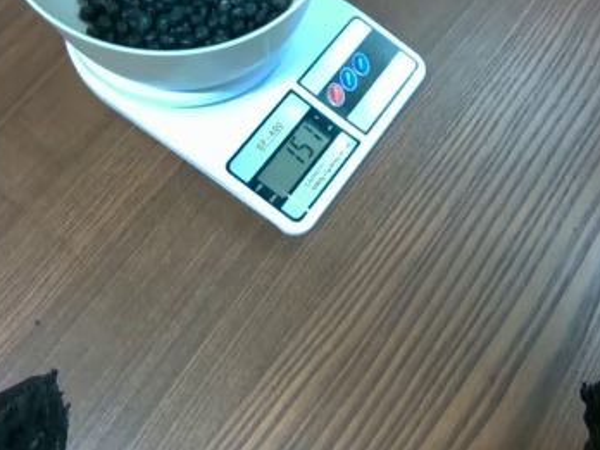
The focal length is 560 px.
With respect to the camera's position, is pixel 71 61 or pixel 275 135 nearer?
pixel 275 135

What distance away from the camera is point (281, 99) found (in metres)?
0.345

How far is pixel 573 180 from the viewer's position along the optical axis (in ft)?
1.196

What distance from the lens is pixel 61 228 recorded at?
338mm

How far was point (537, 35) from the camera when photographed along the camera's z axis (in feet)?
1.302

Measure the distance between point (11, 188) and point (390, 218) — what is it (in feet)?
0.753

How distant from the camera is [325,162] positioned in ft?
1.117

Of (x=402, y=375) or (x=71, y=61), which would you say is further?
(x=71, y=61)

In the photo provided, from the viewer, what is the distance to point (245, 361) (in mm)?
321

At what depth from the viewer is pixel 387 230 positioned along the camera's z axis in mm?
348

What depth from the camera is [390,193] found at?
35.5 centimetres

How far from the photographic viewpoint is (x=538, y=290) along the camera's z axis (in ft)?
1.121

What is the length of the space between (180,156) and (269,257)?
0.086 metres

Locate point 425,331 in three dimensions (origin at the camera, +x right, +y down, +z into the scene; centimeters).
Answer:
(7.5, 6.4, 33.1)

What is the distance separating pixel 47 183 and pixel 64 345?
9.8cm

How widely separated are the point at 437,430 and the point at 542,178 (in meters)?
0.177

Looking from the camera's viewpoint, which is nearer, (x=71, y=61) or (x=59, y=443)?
(x=59, y=443)

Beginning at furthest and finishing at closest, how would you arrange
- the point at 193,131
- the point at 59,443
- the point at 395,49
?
the point at 395,49 → the point at 193,131 → the point at 59,443

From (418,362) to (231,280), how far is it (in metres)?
0.119

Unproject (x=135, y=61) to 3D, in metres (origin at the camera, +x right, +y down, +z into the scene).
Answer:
(-0.077, -0.077, 0.267)

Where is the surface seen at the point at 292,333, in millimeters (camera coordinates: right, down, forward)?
(-4, 63, 327)

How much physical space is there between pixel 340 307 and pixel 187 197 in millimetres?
115

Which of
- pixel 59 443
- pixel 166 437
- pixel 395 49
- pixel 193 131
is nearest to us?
pixel 59 443
